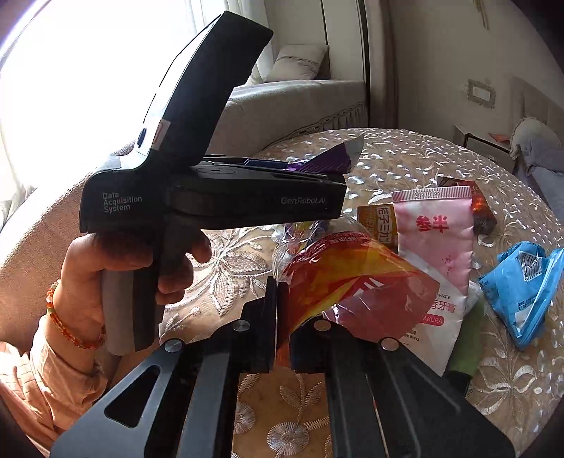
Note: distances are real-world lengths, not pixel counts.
Determine the distance from pixel 333,106 to pixel 198,210. A rough figure will do.
84cm
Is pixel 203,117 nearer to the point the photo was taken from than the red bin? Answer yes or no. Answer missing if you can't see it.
missing
Which is more close to camera, pixel 398,98 or the pink toothpaste pouch? Answer missing if you can't see it.
The pink toothpaste pouch
